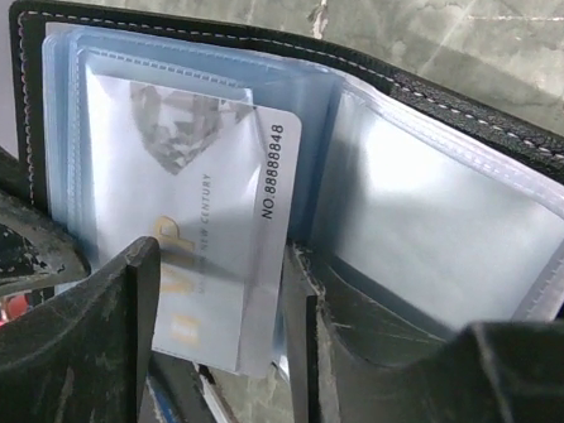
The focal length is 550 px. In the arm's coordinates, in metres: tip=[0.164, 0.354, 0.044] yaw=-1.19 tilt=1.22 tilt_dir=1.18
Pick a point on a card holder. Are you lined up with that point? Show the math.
Card holder: pixel (482, 222)
Where the gripper would land if it went straight down: (220, 250)
Error right in the picture ≈ 0.062 m
Error up in the picture ≈ 0.018 m
Picture right, in the arm's axes = (cos(yaw), sin(yaw)) = (cos(-1.19), sin(-1.19)) = (0.372, -0.928)
Picture up, in the arm's axes = (-sin(yaw), cos(yaw)) = (0.928, 0.372)
Move = error right × picture right + error up × picture up = 0.062 × (0.372, -0.928) + 0.018 × (0.928, 0.372) = (0.040, -0.051) m
Target = tip + move = (0.164, 0.354) + (0.040, -0.051) = (0.204, 0.303) m
Distance to move = √(0.040² + (-0.051)²) = 0.065 m
Lined up (within 0.02 m)? 0.065 ≥ 0.02, so no
